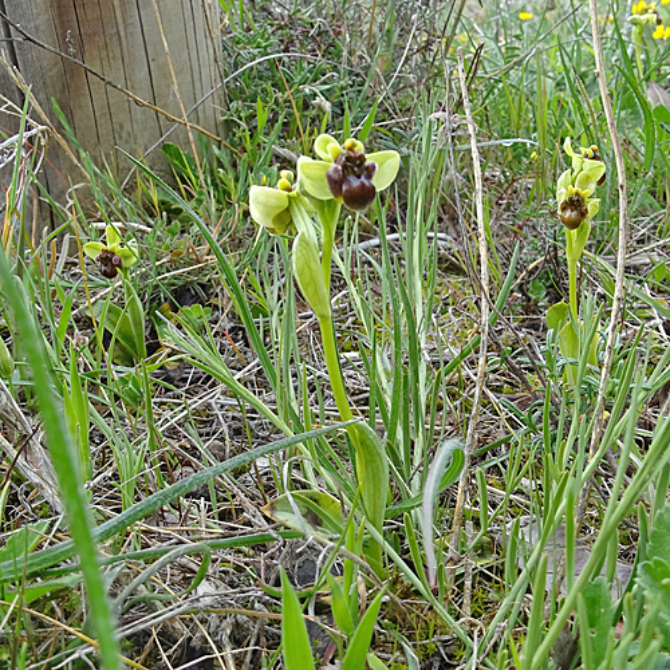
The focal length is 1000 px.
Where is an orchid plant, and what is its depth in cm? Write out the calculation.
Position in the image: (314, 271)
Edge pixels: (318, 138), (378, 568)
Span in pixels = √((378 − 318)² + (568 − 138)²) = 434 px
True span ≈ 11.3 cm
Depth = focal length × true span / span in pixels = 1000 × 11.3 / 434 = 26.0 cm
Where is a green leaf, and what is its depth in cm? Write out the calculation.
Position in the image: (432, 500)
Edge pixels: (430, 587), (442, 442)
Span in pixels = √((442 − 430)² + (587 − 442)²) = 145 px
True span ≈ 3.7 cm
Depth = focal length × true span / span in pixels = 1000 × 3.7 / 145 = 25.5 cm
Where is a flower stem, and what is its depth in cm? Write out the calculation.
Position in the image: (335, 370)
Edge pixels: (323, 319), (353, 438)
Span in pixels = √((353 − 323)² + (438 − 319)²) = 123 px
True span ≈ 3.3 cm
Depth = focal length × true span / span in pixels = 1000 × 3.3 / 123 = 26.8 cm
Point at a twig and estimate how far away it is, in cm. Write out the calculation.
Position in the image: (481, 316)
Edge pixels: (453, 562), (461, 51)
Span in pixels = √((461 − 453)² + (562 − 51)²) = 511 px
True span ≈ 14.4 cm
Depth = focal length × true span / span in pixels = 1000 × 14.4 / 511 = 28.2 cm
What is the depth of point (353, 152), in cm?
25.1
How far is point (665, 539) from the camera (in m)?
0.222
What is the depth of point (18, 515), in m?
0.301
